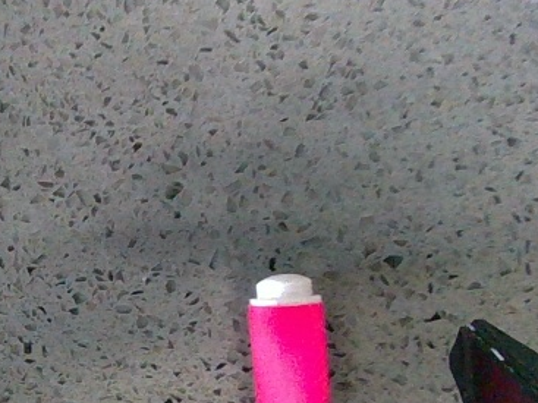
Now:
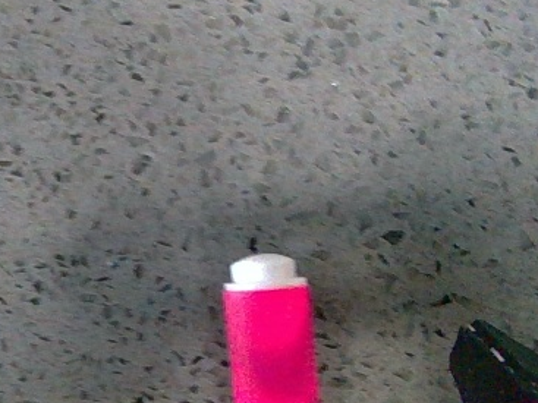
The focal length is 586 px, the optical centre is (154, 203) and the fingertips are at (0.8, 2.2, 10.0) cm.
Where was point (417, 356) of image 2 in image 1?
[412, 365]
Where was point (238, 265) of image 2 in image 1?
[262, 283]
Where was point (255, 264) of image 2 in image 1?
[278, 283]
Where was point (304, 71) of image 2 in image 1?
[319, 113]
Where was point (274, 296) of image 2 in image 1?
[294, 311]
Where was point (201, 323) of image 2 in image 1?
[226, 333]
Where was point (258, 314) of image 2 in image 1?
[279, 326]
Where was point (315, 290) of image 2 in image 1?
[327, 306]
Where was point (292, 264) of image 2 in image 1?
[310, 283]
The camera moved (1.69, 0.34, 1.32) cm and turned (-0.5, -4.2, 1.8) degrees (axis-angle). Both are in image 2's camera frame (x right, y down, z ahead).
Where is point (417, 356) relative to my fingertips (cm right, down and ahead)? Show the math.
Same point in image 1: (412, 365)
Lens distortion: small
Corrected for the turn = (412, 365) rotated by (0.5, 4.2, -1.8) degrees = (470, 356)
Disparity in x = 470 − 417 = 53 px
Pixels from centre = 470 − 154 = 316 px
Depth = (focal length × move right − pixels from centre × move ahead) / disparity = (586 × 1.69 − 316 × 1.32) / 53 = (990.34 − 417.12) / 53 = 573.22 / 53 = 10.8 cm
Right of the camera = (x − centre x) × depth / focal length = (417 − 154) × 10.8 / 586 = 4.8 cm
Down from the camera = (y − centre y) × depth / focal length = (356 − 203) × 10.8 / 586 = 2.8 cm
From the fingertips = (right, down, depth) − fingertips = (4.8, 2.8, 10.8) − (0.8, 2.2, 10.0) = (4.0, 0.6, 0.8) cm
Between the fingers? maybe
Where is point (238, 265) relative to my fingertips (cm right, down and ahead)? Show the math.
Same point in image 1: (262, 283)
Lens distortion: small
Corrected for the turn = (262, 283) rotated by (0.5, 4.2, -1.8) degrees = (309, 275)
Disparity in x = 309 − 238 = 71 px
Pixels from centre = 309 − 154 = 155 px
Depth = (focal length × move right − pixels from centre × move ahead) / disparity = (586 × 1.69 − 155 × 1.32) / 71 = (990.34 − 204.6) / 71 = 785.74 / 71 = 11.1 cm
Right of the camera = (x − centre x) × depth / focal length = (238 − 154) × 11.1 / 586 = 1.6 cm
Down from the camera = (y − centre y) × depth / focal length = (265 − 203) × 11.1 / 586 = 1.2 cm
From the fingertips = (right, down, depth) − fingertips = (1.6, 1.2, 11.1) − (0.8, 2.2, 10.0) = (0.8, -1.0, 1.1) cm
Between the fingers? maybe
